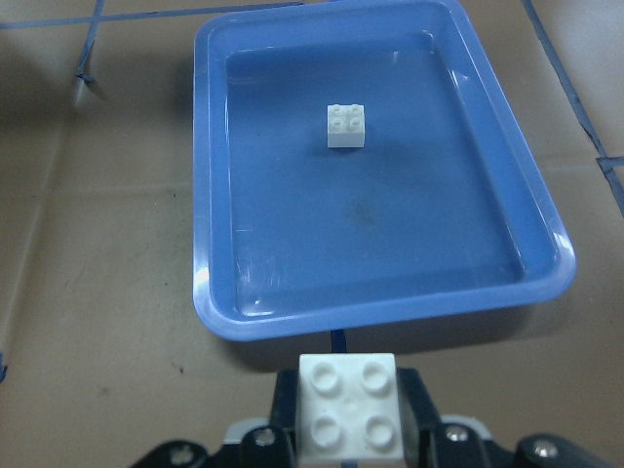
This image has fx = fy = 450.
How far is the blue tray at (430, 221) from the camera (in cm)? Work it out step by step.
True span ≈ 25.8 cm
Edges: (194, 183), (523, 140)
Span in the image = √((523 − 194)² + (183 − 140)²) = 332 px
Depth = focal length × true span / span in the image = 450 × 25.8 / 332 = 35.0 cm
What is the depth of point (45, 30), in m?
0.476
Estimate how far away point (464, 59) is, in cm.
40.8
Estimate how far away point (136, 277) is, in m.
0.342
